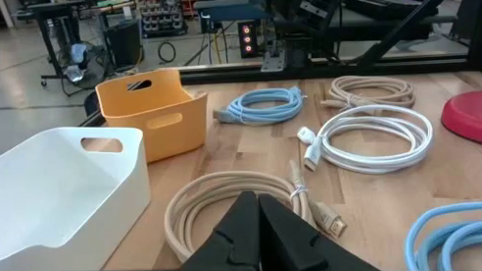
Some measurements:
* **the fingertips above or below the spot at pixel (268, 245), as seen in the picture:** above
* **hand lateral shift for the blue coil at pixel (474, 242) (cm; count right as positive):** 17
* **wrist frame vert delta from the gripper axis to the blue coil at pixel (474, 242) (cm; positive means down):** 8
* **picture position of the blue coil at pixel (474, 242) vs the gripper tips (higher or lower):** lower
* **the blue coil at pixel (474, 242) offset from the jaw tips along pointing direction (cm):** 10
